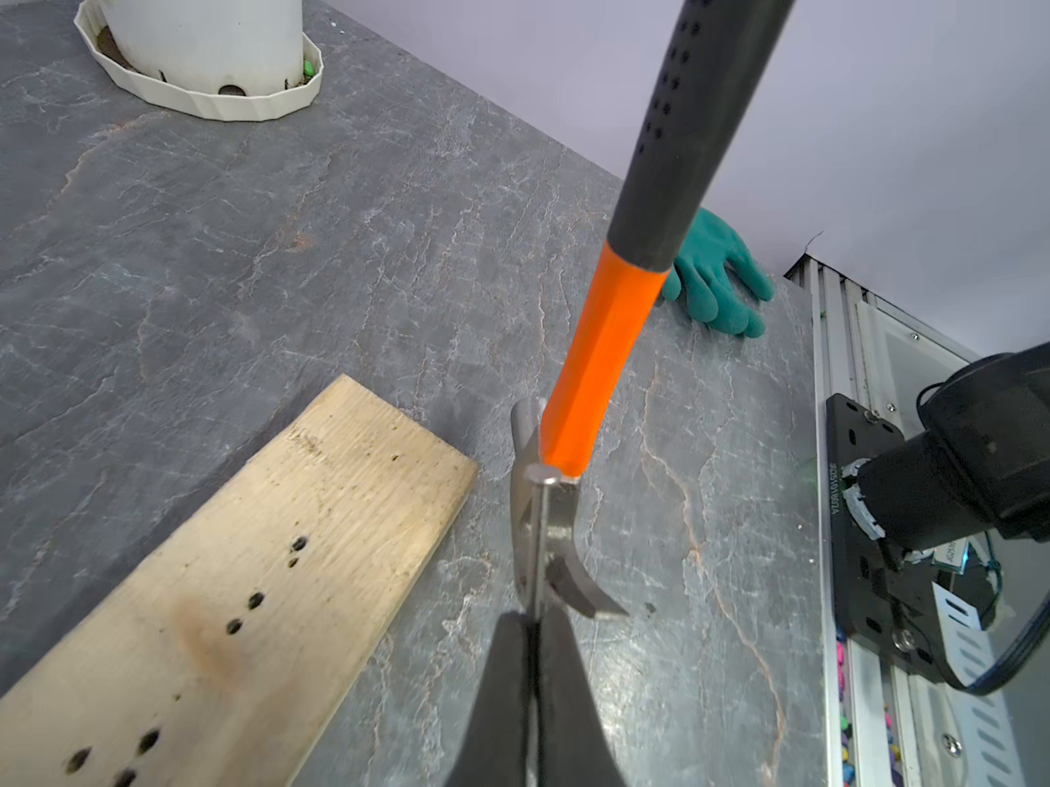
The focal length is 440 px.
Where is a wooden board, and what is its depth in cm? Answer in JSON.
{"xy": [226, 598], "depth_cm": 15.2}
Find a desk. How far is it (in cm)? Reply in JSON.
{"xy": [90, 239], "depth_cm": 25.2}
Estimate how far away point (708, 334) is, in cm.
38.5
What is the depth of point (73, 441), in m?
0.20
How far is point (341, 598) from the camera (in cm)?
16.2
